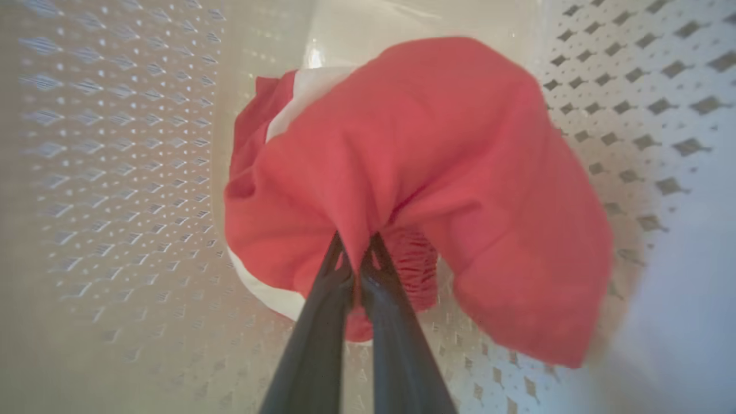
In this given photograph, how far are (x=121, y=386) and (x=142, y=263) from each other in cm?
6.0

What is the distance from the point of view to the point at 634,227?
0.099m

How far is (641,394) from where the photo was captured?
0.085 metres

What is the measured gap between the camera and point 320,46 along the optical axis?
19.3cm

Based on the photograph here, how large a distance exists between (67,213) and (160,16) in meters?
0.096

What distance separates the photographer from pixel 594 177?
12.2 cm

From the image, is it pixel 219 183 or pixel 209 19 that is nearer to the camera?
pixel 209 19

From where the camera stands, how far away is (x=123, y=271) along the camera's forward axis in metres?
0.145

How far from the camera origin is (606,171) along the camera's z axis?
4.62 inches

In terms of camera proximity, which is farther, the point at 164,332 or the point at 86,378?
the point at 164,332

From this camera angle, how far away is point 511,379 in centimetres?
13.3

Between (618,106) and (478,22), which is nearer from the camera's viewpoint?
(618,106)

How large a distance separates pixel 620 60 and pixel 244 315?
250 mm

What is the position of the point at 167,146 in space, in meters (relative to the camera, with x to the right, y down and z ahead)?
(-0.110, -0.030, 0.155)

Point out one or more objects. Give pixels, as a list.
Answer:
- red clothing (437,144)

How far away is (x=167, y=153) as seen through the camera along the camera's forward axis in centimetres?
15.6

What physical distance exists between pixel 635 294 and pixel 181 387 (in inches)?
8.12

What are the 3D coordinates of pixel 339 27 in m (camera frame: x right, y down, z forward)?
(-0.017, -0.117, 0.189)
